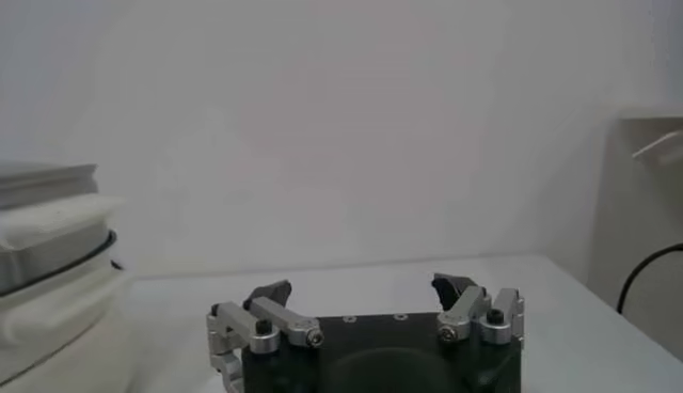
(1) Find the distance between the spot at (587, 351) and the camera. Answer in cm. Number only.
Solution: 32.8
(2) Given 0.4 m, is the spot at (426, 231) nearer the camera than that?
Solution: No
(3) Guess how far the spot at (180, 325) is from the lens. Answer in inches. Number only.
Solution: 18.3
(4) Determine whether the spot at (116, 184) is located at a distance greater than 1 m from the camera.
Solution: No
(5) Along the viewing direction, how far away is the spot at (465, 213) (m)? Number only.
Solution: 0.574
